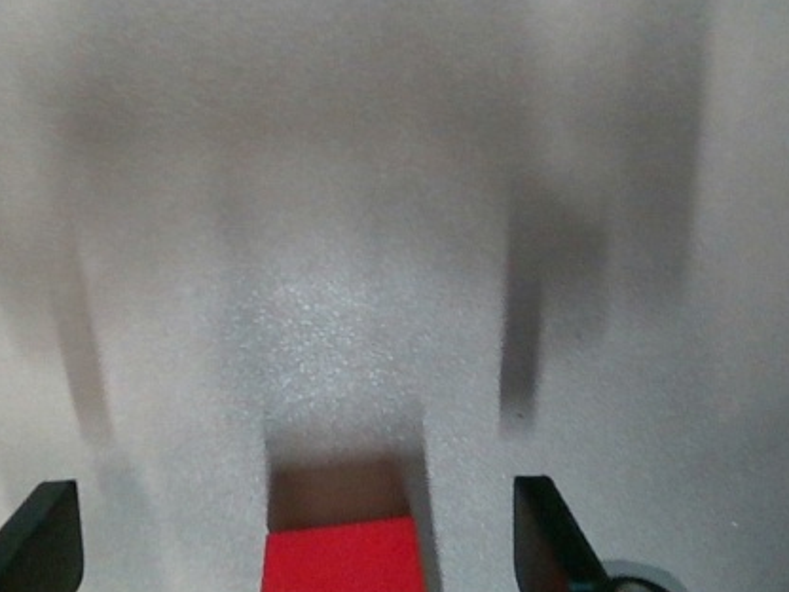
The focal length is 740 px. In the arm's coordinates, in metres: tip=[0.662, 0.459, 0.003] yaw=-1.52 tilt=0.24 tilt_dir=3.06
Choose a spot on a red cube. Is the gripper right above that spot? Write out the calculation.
Red cube: at (338, 591)
Going straight down, the gripper lands at: (298, 477)
Gap right in the picture: about 0.009 m
Gap up in the picture: about -0.010 m
Picture right, in the arm's axes = (cos(yaw), sin(yaw)) = (cos(-1.52), sin(-1.52)) = (0.051, -0.999)
Picture up, in the arm's axes = (-sin(yaw), cos(yaw)) = (0.999, 0.051)
Move = gap right * picture right + gap up * picture up = 0.009 * (0.051, -0.999) + (-0.010) * (0.999, 0.051) = (-0.010, -0.010) m
Goal = tip + move = (0.662, 0.459) + (-0.010, -0.010) = (0.652, 0.449) m
Length of the move = sqrt((-0.010)^2 + (-0.010)^2) = 0.014 m
Lined up (within 0.02 m)? 0.014 < 0.02, so yes
